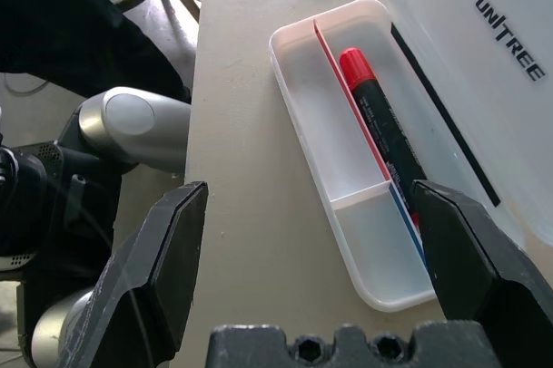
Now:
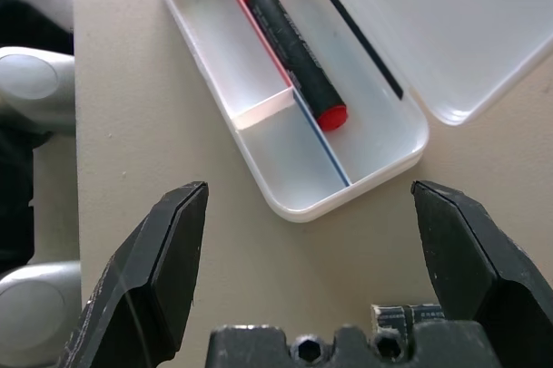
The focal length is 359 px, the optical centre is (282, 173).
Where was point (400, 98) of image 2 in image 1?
[496, 205]
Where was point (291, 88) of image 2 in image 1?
[390, 181]
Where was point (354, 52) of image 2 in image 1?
[453, 152]
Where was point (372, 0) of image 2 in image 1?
[480, 112]
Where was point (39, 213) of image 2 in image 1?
[115, 234]
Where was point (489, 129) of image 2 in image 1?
out of view
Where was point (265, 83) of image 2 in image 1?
[362, 169]
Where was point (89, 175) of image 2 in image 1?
hidden
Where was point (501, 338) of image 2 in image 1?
on the gripper
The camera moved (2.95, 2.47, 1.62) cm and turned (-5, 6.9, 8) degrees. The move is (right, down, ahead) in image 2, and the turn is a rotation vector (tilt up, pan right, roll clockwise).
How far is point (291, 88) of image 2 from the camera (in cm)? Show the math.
In image 1: (390, 181)
Lens distortion: small
Corrected for the turn = (390, 181) rotated by (5, -6.9, -8) degrees = (343, 138)
Disparity in x = 343 - 291 = 52 px
Pixels from centre = 343 - 282 = 61 px
Depth = (focal length * move right - pixels from centre * move ahead) / disparity = (359 * 2.95 - 61 * 1.62) / 52 = (1059.05 - 98.82) / 52 = 960.23 / 52 = 18.5 cm
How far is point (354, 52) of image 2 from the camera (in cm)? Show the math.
In image 1: (453, 152)
Lens distortion: small
Corrected for the turn = (453, 152) rotated by (5, -6.9, -8) degrees = (398, 102)
Disparity in y = 102 - 52 = 50 px
Pixels from centre = 102 - 173 = -71 px
Depth = (focal length * move down - pixels from centre * move ahead) / disparity = (359 * 2.47 - (-71) * 1.62) / 50 = (886.73 - (-115.02)) / 50 = 1001.75 / 50 = 20.0 cm
